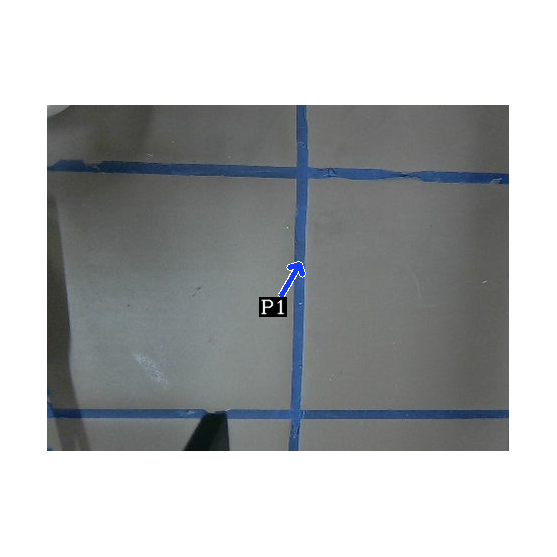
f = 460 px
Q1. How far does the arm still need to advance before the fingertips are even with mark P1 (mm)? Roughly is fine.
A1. ~276 millimeters

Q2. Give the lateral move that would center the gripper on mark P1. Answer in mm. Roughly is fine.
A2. 42 millimeters to the left

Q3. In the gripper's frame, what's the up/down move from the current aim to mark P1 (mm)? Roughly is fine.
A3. 19 millimeters up

